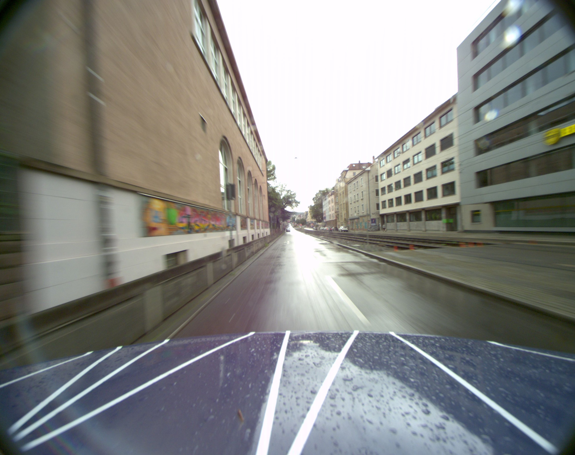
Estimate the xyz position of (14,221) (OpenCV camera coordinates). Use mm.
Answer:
(-4280, -126, 3154)

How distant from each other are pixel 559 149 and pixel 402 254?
16.0 m

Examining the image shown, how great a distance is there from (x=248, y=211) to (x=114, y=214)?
51.4ft

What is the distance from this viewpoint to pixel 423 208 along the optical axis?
31.0 m

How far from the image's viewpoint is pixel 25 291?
3.12 meters

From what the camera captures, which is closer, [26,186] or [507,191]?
[26,186]

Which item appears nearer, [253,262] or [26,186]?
[26,186]

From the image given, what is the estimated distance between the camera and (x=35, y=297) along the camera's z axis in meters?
3.19

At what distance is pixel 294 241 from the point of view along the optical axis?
65.3 ft

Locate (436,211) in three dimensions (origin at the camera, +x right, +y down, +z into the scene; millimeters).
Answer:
(23484, -2952, 32032)

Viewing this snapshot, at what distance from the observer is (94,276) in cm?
418

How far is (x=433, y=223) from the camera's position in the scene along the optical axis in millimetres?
29313

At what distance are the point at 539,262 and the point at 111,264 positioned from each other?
38.9 feet

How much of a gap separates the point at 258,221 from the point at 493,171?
84.5 ft

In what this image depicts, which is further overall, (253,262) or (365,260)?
(253,262)

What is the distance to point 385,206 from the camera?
4345 centimetres

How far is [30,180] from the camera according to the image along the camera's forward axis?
3277 millimetres

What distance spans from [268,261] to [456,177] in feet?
90.0

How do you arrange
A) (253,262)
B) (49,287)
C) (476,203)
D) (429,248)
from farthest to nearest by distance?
(476,203) → (429,248) → (253,262) → (49,287)

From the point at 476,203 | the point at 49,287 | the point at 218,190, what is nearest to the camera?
the point at 49,287

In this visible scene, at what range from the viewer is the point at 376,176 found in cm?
5141

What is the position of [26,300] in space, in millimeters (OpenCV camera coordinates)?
(-4058, 1084, 3120)

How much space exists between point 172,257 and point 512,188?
24159 mm
